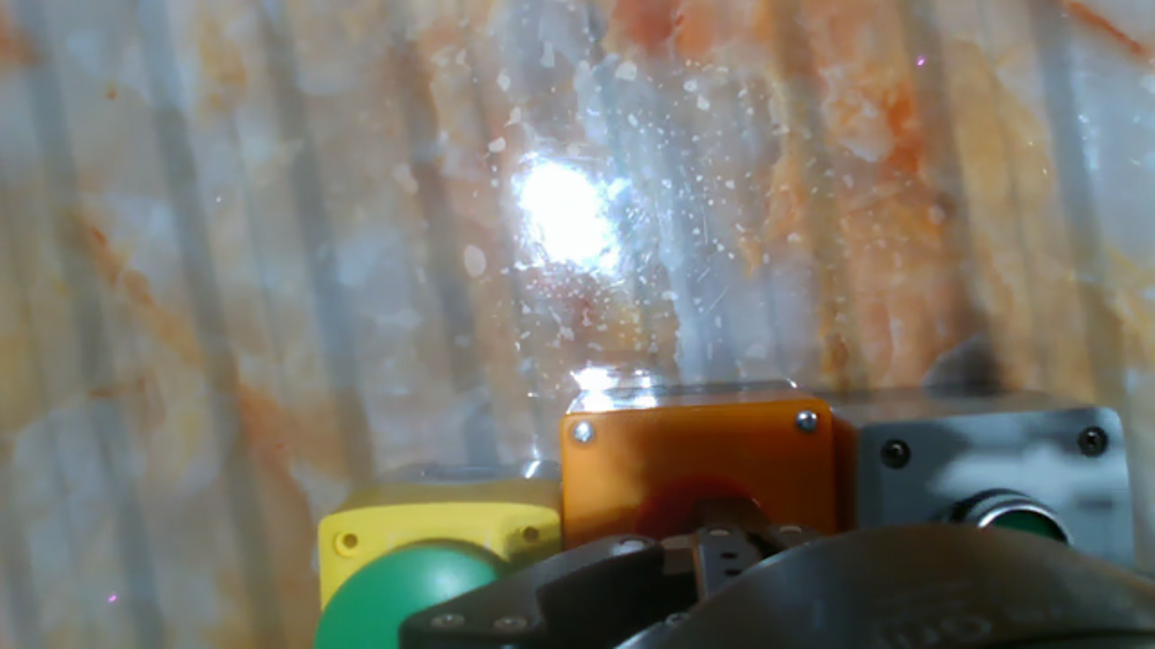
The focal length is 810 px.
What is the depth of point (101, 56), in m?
0.30
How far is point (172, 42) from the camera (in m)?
0.30
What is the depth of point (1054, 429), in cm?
22.1
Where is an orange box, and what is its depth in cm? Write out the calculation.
Pixel: (663, 451)
Opposite edges: (562, 472), (834, 457)
Size in the image = sqrt((834 - 562)**2 + (472 - 457)**2) = 272 px
Real size ~ 7.8 cm
Depth = focal length * real size / size in the image = 810 * 7.8 / 272 = 23.2 cm
